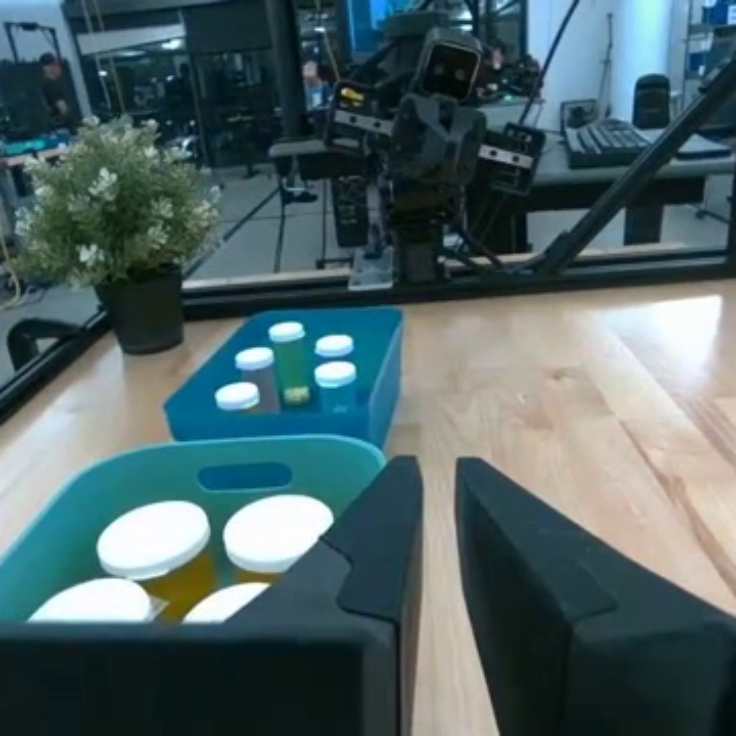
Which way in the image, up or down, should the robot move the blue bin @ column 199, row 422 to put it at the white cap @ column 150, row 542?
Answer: down
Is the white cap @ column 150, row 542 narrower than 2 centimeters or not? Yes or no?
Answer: no
